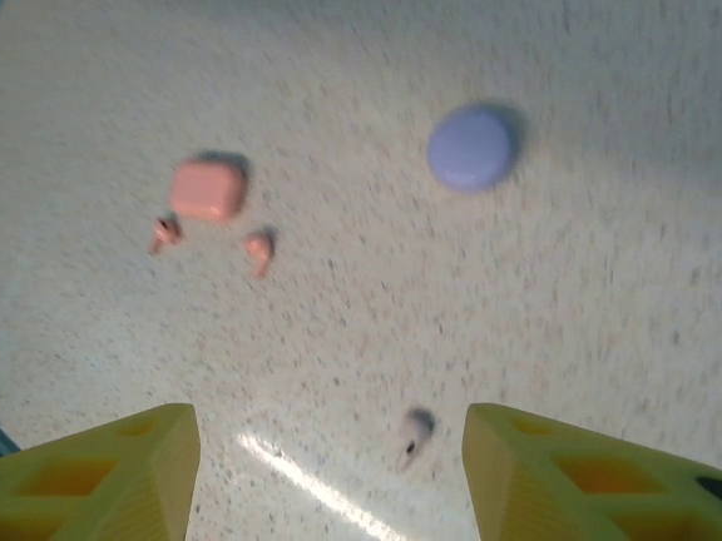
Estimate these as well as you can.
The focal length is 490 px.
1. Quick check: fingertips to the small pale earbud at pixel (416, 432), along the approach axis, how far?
The small pale earbud at pixel (416, 432): 13.5 cm.
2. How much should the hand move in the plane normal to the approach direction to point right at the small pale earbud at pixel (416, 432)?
Shift 5.2 cm right and 14.7 cm down.
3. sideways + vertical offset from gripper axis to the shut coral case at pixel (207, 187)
The gripper should go 8.5 cm left and 4.6 cm down.
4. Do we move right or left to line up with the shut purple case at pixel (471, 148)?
Easy: right.
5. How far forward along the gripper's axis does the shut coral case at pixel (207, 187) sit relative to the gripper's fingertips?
26.7 cm or so.
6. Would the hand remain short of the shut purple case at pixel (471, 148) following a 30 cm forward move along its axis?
no
